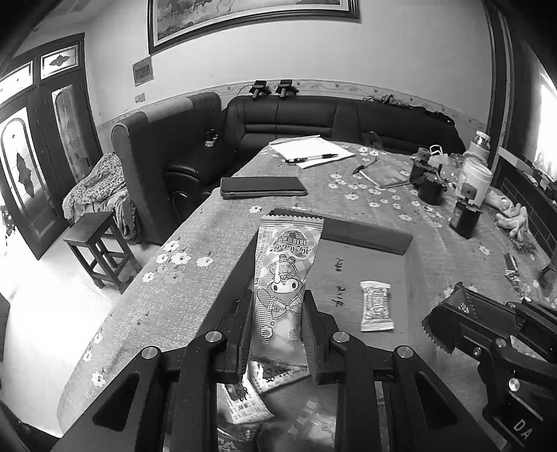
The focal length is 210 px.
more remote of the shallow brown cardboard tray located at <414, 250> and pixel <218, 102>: pixel <218, 102>
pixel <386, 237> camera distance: 26.0 cm
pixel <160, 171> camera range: 113.3 cm
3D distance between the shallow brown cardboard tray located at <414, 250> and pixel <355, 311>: 11.6 cm
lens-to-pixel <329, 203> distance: 37.0 cm
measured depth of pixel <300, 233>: 12.6 cm
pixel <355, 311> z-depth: 20.9 cm
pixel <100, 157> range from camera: 211.3 cm
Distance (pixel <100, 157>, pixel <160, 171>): 217.7 cm
